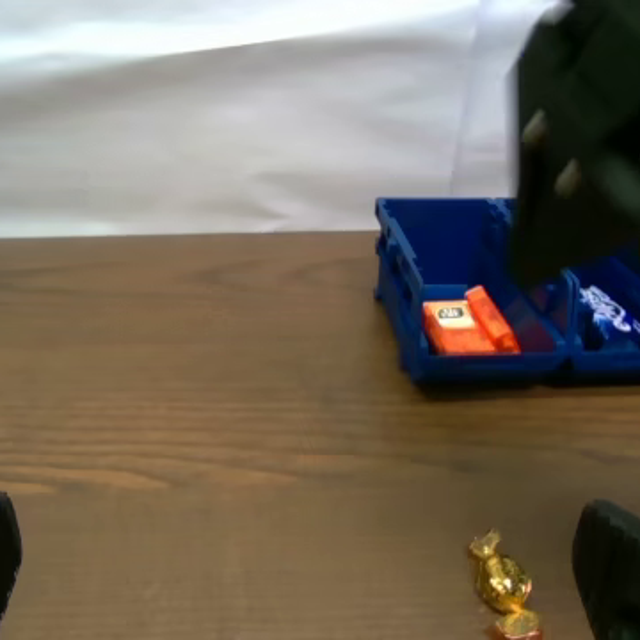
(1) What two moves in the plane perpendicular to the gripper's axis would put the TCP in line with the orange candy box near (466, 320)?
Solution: Right: 108 millimetres and down: 106 millimetres
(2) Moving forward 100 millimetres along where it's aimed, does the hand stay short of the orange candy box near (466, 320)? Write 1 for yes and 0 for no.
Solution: 1
